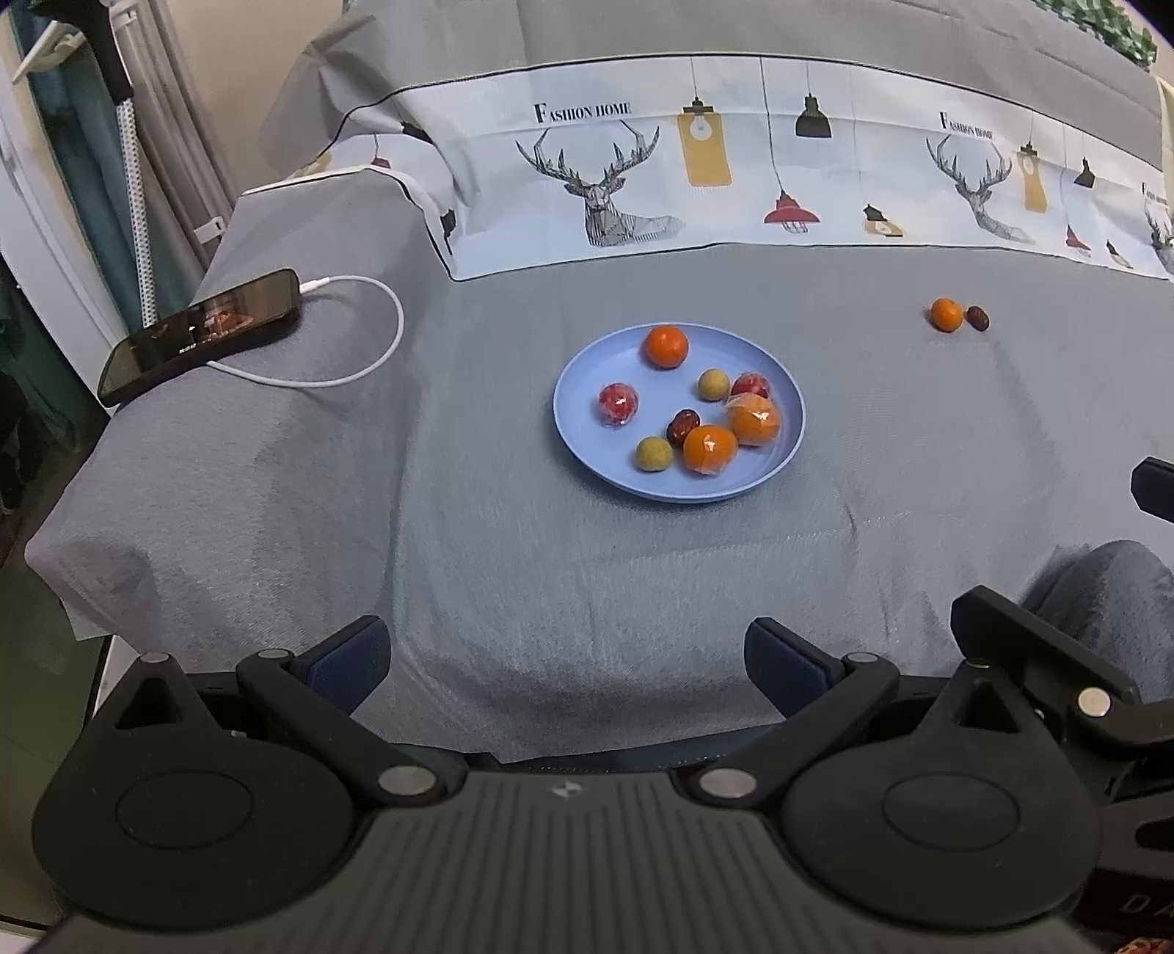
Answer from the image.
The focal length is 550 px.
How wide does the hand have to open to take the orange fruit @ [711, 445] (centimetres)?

~3.7 cm

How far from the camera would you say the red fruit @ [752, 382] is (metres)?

~0.411 m

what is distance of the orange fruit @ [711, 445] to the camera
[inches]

~14.6 in

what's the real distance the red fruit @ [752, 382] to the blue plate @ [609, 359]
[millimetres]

~125 mm

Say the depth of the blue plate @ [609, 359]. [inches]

~18.2 in

